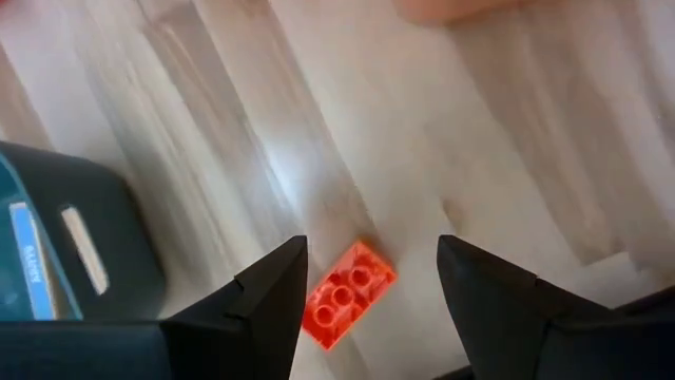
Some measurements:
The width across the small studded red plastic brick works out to 3.2 cm.
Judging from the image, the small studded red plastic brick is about 6.4 cm long.
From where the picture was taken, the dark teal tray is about 16.5 cm away.
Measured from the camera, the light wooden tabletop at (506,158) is 21.0 cm away.
